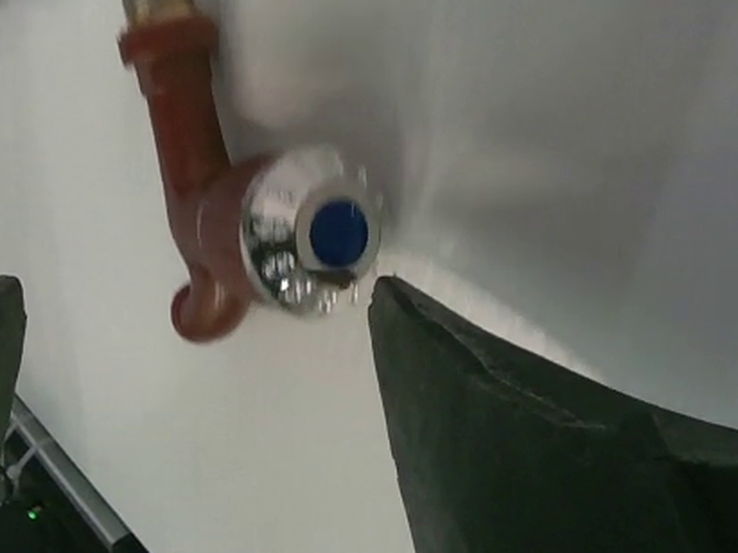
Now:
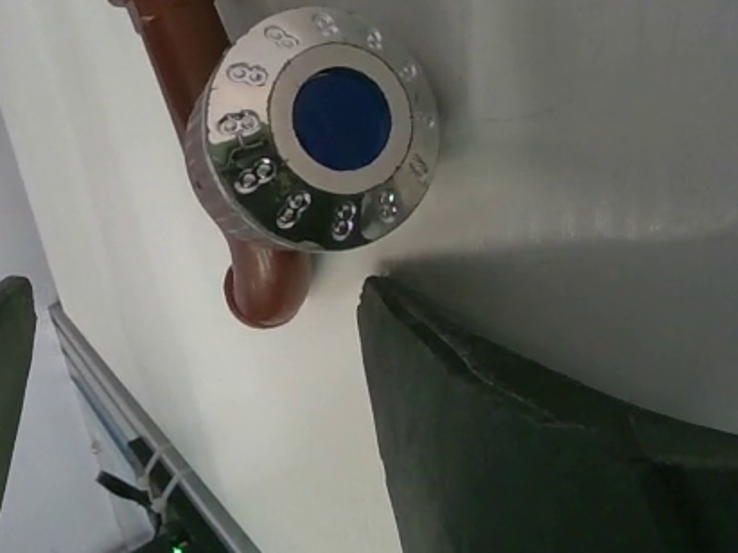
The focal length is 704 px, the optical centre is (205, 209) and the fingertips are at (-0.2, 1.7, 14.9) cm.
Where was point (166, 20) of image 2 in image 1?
[175, 95]
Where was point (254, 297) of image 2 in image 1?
[200, 319]
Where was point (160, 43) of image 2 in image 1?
[167, 115]
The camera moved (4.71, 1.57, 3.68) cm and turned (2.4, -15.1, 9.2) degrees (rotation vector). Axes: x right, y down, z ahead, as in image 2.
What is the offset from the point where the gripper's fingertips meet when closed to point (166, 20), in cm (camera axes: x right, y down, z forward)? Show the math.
In image 1: (175, 95)
Lens distortion: small
With the camera's turn undone = (175, 95) rotated by (-2.4, 15.1, -9.2) degrees = (346, 114)
Parallax in x = 346 - 166 = 180 px
Pixels from centre = 346 - 205 = 141 px
Depth = (focal length × move right - pixels from centre × move ahead) / parallax = (704 × 4.71 - 141 × 3.68) / 180 = (3315.84 - 518.88) / 180 = 2796.96 / 180 = 15.5 cm
Right of the camera = (x - centre x) × depth / focal length = (166 - 205) × 15.5 / 704 = -0.9 cm
Down from the camera = (y - centre y) × depth / focal length = (20 - 209) × 15.5 / 704 = -4.2 cm
From the fingertips = (right, down, depth) - fingertips = (-0.9, -4.2, 15.5) - (-0.2, 1.7, 14.9) = (-0.7, -5.9, 0.6) cm
Between the fingers? no
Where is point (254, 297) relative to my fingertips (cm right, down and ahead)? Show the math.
In image 1: (200, 319)
Lens distortion: small
With the camera's turn undone = (200, 319) rotated by (-2.4, 15.1, -9.2) degrees = (411, 338)
Parallax in x = 411 - 254 = 157 px
Pixels from centre = 411 - 205 = 206 px
Depth = (focal length × move right - pixels from centre × move ahead) / parallax = (704 × 4.71 - 206 × 3.68) / 157 = (3315.84 - 758.08) / 157 = 2557.76 / 157 = 16.3 cm
Right of the camera = (x - centre x) × depth / focal length = (254 - 205) × 16.3 / 704 = 1.1 cm
Down from the camera = (y - centre y) × depth / focal length = (297 - 209) × 16.3 / 704 = 2.0 cm
From the fingertips = (right, down, depth) - fingertips = (1.1, 2.0, 16.3) - (-0.2, 1.7, 14.9) = (1.3, 0.3, 1.4) cm
Between the fingers? maybe
